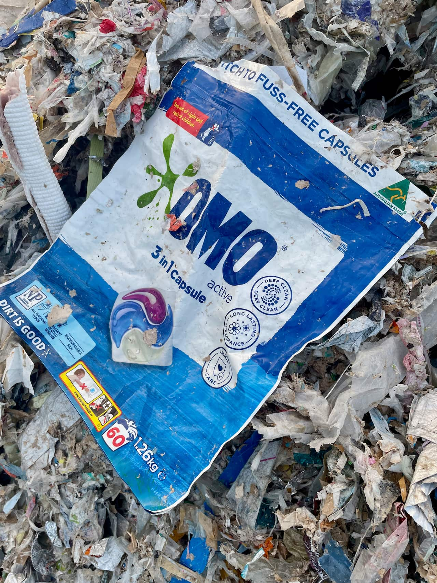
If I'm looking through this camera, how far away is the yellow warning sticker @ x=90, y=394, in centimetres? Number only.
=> 45.0
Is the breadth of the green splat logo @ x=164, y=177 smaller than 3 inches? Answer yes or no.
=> yes
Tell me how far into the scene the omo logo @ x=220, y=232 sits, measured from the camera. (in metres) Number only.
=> 0.441
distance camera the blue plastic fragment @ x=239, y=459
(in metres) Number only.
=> 0.466
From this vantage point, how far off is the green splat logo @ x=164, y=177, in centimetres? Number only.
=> 45.9
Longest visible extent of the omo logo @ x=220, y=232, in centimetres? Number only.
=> 12.8
